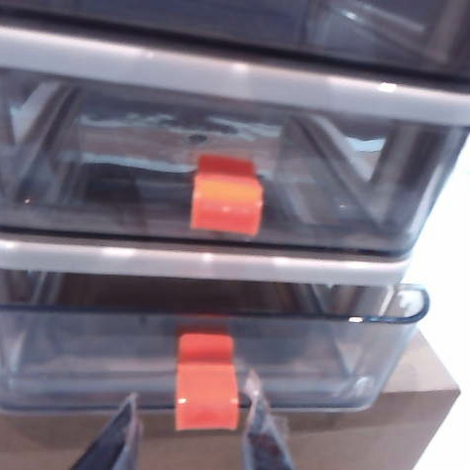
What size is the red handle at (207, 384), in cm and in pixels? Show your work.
Real span ≈ 2.6 cm
Endpoints: (207, 333), (207, 428)
Span in pixels = 428 − 333 = 95 px
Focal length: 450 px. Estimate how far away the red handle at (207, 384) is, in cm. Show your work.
Distance from the camera = focal length × real span ÷ span in pixels = 450 × 2.6 ÷ 95 = 12.3 cm
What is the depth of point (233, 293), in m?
0.14
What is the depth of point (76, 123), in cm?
10.6
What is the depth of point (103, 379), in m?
0.14
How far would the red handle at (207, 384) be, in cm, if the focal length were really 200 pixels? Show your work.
Distance from the camera = focal length × real span ÷ span in pixels = 200 × 2.6 ÷ 95 = 5.5 cm
